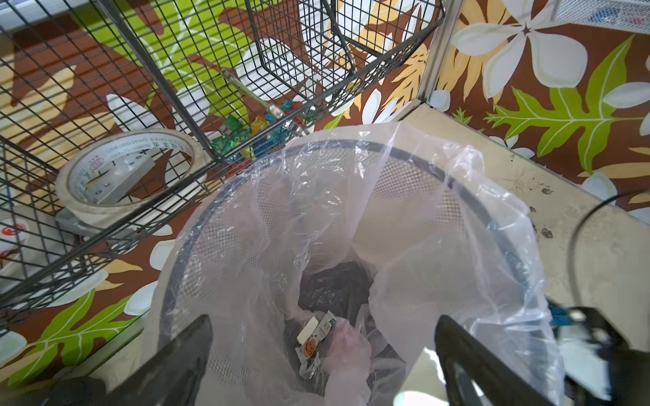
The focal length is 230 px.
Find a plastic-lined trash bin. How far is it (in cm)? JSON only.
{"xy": [369, 226], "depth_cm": 24.7}
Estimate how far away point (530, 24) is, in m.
0.43
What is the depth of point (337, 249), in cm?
29.6
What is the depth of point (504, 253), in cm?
14.7
